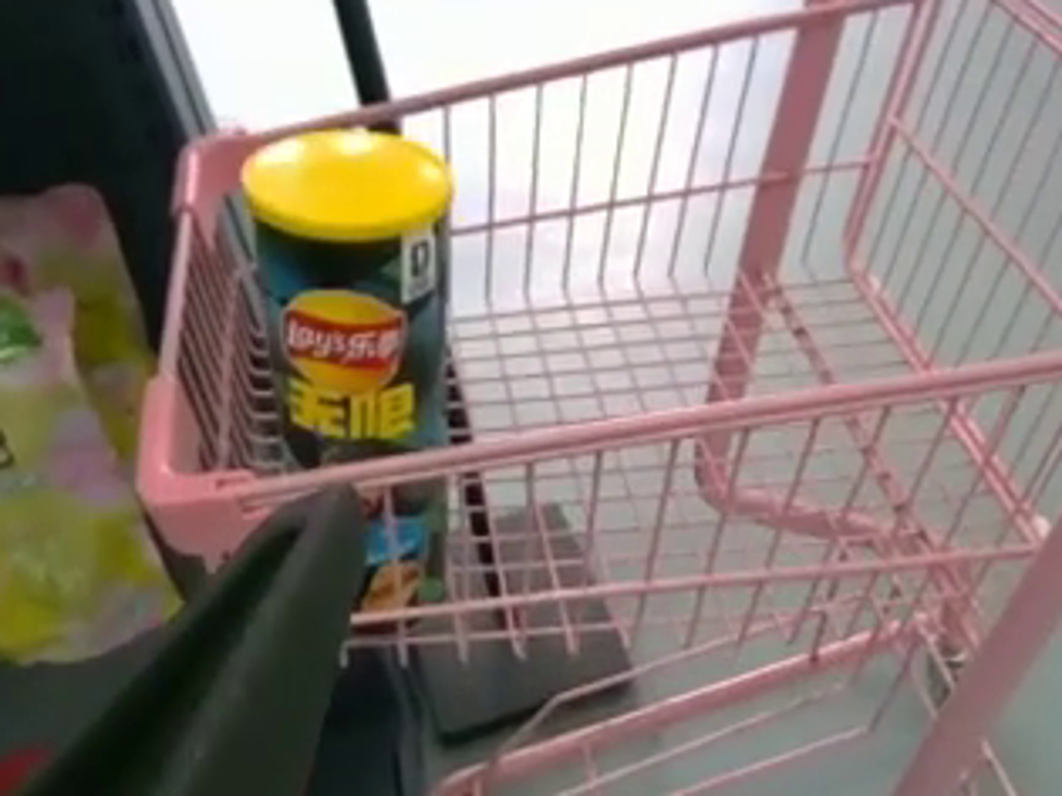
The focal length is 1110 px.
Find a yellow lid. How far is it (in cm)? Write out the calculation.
Location: (345, 187)
Endpoints: (244, 185), (450, 185)
Size in pixels = 450 - 244 = 206 px
True size ≈ 6.6 cm
Depth = focal length × true size / size in pixels = 1110 × 6.6 / 206 = 35.6 cm
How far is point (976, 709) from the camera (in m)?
0.547
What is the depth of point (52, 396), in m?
0.531
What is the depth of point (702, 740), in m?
1.128
